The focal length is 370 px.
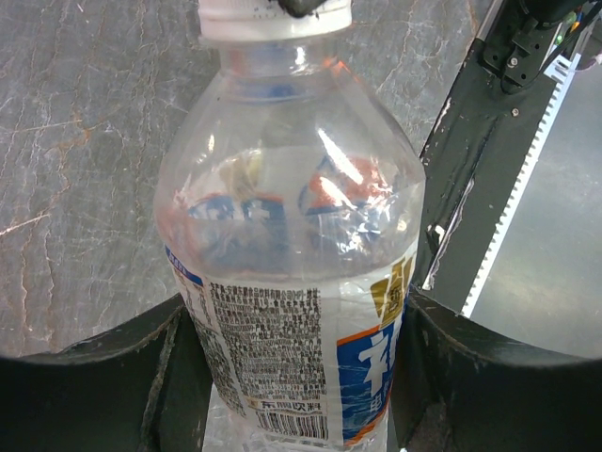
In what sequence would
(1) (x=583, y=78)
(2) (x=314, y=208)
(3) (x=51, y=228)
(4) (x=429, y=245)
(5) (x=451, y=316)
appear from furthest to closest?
(1) (x=583, y=78), (4) (x=429, y=245), (3) (x=51, y=228), (5) (x=451, y=316), (2) (x=314, y=208)

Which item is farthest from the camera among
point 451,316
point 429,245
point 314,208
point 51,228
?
point 429,245

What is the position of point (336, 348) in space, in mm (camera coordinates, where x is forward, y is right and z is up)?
(83, 7, -28)

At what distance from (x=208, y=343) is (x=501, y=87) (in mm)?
441

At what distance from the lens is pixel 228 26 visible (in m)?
0.073

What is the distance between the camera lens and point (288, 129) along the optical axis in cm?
7.7

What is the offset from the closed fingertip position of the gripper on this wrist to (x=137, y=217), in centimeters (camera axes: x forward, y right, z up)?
(19.1, -15.4, 2.8)

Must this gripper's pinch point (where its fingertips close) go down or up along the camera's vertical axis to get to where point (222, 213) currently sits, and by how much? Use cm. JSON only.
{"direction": "up", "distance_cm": 2.2}

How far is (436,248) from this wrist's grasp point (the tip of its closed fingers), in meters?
0.282

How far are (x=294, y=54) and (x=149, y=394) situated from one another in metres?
0.075

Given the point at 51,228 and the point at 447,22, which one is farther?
the point at 447,22

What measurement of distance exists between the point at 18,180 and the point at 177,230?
13.17 inches

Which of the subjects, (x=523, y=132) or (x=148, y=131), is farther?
(x=523, y=132)

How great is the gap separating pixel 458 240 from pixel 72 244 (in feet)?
1.252

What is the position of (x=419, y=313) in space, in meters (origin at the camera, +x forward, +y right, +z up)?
(0.101, 0.031, -0.024)

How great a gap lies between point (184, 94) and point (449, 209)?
0.967 ft

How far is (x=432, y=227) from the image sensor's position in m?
0.394

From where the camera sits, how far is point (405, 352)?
109 mm

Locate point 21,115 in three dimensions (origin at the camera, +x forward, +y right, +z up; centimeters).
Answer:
(32.2, -25.2, 9.9)

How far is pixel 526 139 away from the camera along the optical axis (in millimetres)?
417

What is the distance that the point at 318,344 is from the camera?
0.269 feet

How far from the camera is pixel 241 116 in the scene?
80 millimetres

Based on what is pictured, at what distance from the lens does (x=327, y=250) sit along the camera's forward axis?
7.3 cm

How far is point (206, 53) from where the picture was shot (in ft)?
1.159

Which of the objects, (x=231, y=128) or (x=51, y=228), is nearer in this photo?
(x=231, y=128)

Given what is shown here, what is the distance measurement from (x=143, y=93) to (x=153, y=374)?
0.331 m

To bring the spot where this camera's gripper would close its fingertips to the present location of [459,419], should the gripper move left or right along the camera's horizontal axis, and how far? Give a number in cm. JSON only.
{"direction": "right", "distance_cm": 3.3}
